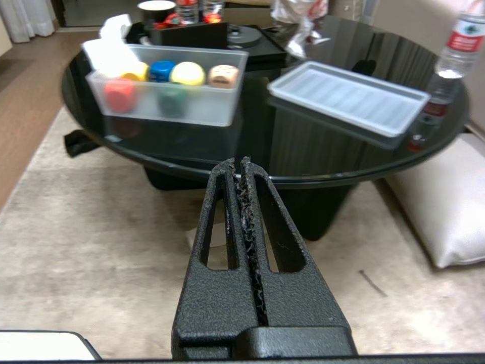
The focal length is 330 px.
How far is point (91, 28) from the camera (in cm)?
228.6
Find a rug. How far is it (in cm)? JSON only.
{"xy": [78, 266], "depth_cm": 85.3}
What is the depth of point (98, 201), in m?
1.027
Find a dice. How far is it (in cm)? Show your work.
Location: (224, 74)
Edges: (208, 74), (237, 78)
Size in pixels = √((237 - 208)² + (78 - 74)²) = 29 px
Physical size ≈ 5.5 cm
Depth = focal length × physical size / size in pixels = 330 × 5.5 / 29 = 62.6 cm
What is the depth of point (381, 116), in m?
0.607
